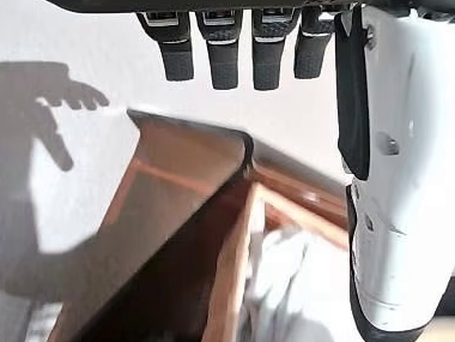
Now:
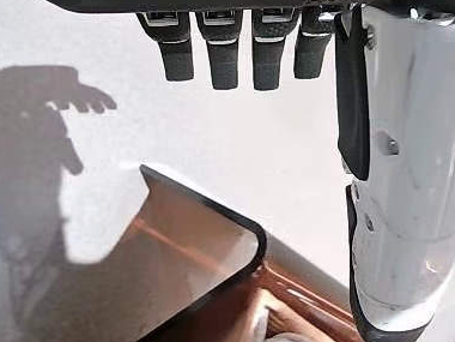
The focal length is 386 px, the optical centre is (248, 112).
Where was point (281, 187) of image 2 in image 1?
[269, 111]
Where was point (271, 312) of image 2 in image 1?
[267, 203]
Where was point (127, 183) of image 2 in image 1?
[115, 129]
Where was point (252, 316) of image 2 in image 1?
[250, 209]
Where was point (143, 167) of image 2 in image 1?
[129, 111]
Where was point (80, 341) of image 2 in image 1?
[103, 276]
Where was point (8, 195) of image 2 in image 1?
[1, 155]
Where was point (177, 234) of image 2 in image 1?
[175, 169]
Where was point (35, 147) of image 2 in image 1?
[16, 105]
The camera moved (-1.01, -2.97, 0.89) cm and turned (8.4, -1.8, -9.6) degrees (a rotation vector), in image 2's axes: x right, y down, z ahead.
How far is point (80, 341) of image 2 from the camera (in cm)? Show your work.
Same point in image 1: (103, 276)
Lens distortion: small
Without the rotation = (103, 276) rotated by (-8.4, 1.8, 9.6) degrees = (75, 317)
Shift in y = 317 - 341 = -24 px
Pixels from centre = 317 - 112 = 205 px
Depth = (focal length * move down - pixels from centre * move ahead) / shift = (386 * (-2.97) - 205 * 0.89) / (-24) = (-1146.42 - 182.45) / (-24) = -1328.87 / (-24) = 55.4 cm
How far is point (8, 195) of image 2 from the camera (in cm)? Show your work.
Same point in image 1: (1, 155)
Lens distortion: small
Without the rotation = (1, 155) rotated by (-8.4, 1.8, 9.6) degrees = (5, 171)
Shift in y = 171 - 195 = -24 px
Pixels from centre = 171 - 112 = 59 px
Depth = (focal length * move down - pixels from centre * move ahead) / shift = (386 * (-2.97) - 59 * 0.89) / (-24) = (-1146.42 - 52.51) / (-24) = -1198.93 / (-24) = 50.0 cm
